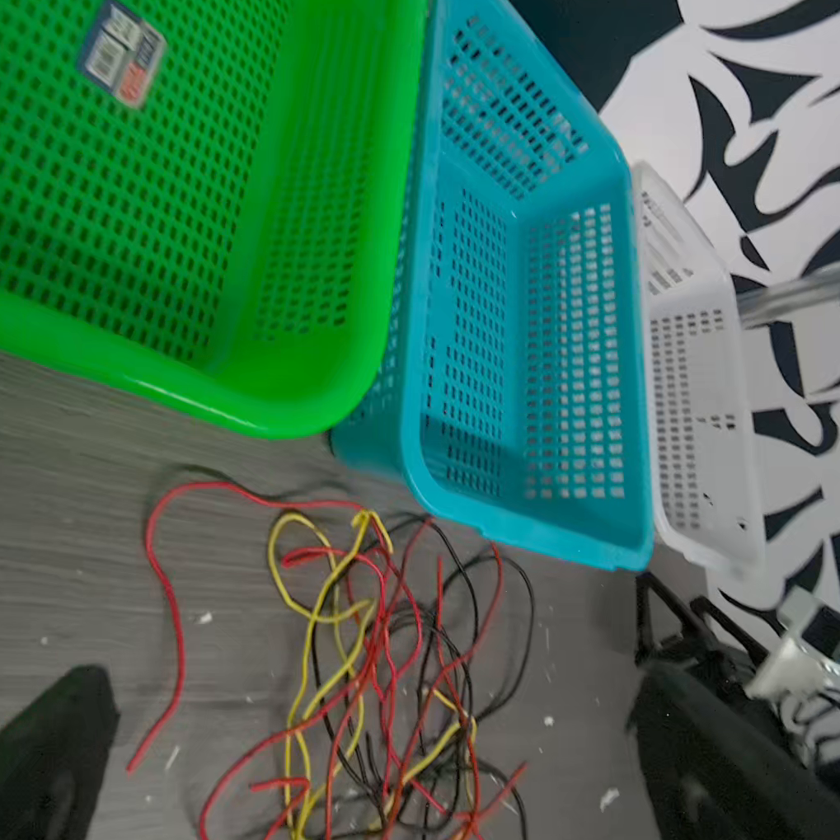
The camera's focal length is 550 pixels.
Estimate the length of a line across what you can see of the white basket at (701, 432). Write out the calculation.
Physical span ≈ 35.8 cm
Edges: (682, 204), (713, 572)
Span in pixels = sqrt((713 - 682)^2 + (572 - 204)^2) = 369 px
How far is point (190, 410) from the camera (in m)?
0.196
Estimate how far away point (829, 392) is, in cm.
74.4
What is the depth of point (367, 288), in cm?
26.5
